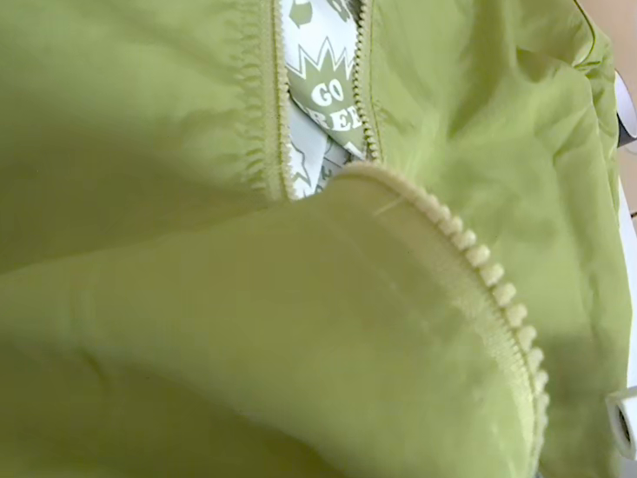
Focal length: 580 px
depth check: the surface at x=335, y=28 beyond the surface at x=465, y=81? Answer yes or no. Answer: No
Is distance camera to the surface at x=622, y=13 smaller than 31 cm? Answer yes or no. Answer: No
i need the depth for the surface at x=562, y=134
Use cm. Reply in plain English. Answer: The depth is 37.1 cm.
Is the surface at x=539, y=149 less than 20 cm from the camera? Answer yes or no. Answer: No
